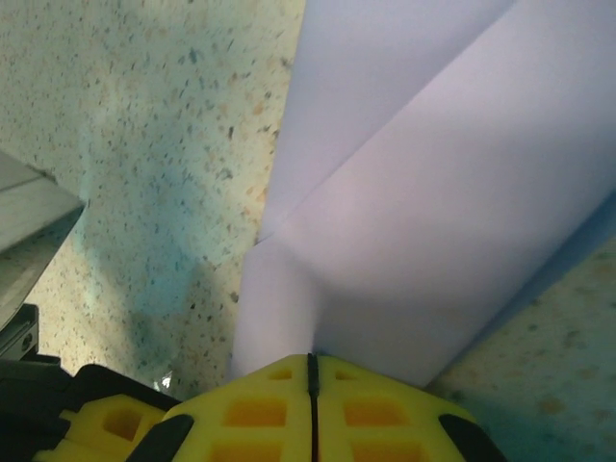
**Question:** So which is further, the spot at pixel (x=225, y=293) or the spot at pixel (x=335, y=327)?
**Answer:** Between the spot at pixel (x=225, y=293) and the spot at pixel (x=335, y=327), the more distant from the lens is the spot at pixel (x=225, y=293).

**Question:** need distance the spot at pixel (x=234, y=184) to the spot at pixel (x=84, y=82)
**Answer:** Measured in 3D, the distance from the spot at pixel (x=234, y=184) to the spot at pixel (x=84, y=82) is 10.8 cm.

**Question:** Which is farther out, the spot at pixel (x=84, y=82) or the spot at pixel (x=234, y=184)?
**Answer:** For the spot at pixel (x=84, y=82) versus the spot at pixel (x=234, y=184), the deeper object is the spot at pixel (x=84, y=82).

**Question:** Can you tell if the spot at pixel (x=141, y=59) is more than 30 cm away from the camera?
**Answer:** no

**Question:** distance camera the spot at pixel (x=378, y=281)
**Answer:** From where the picture was taken, the spot at pixel (x=378, y=281) is about 7.7 cm away.

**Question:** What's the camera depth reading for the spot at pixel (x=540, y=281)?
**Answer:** Along the camera's viewing axis, the spot at pixel (x=540, y=281) is 6.3 cm out.

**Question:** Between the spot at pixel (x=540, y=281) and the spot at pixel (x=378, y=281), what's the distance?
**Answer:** Taking depth into account, the spot at pixel (x=540, y=281) and the spot at pixel (x=378, y=281) are 2.9 cm apart.

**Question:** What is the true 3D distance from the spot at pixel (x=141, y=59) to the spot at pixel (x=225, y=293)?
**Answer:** The straight-line distance between the spot at pixel (x=141, y=59) and the spot at pixel (x=225, y=293) is 8.8 cm.

